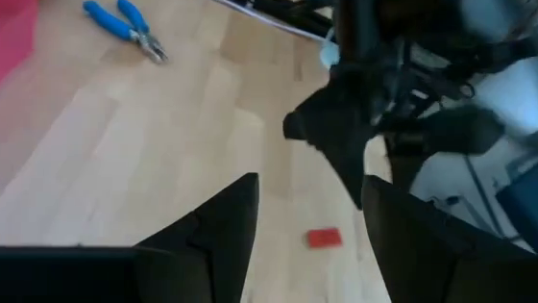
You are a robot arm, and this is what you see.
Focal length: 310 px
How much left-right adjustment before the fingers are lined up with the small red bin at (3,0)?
327 millimetres left

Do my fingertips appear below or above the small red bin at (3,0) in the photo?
below

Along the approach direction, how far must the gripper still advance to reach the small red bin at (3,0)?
284 millimetres

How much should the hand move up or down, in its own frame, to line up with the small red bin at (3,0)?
77 millimetres up

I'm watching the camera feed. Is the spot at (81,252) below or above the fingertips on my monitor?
below

